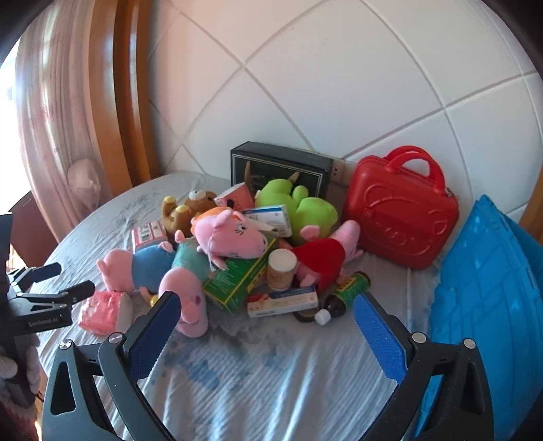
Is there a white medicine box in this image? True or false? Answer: true
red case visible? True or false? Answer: true
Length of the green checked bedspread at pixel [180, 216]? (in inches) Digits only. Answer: no green checked bedspread in view
